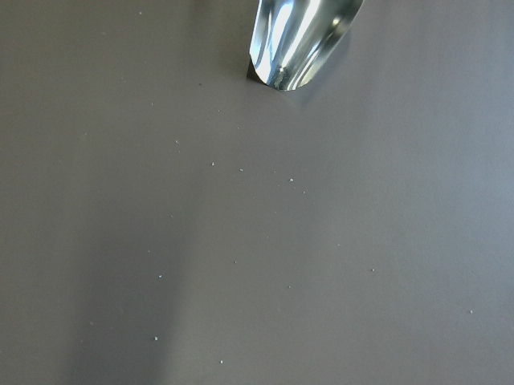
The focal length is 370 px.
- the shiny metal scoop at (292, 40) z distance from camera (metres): 0.368
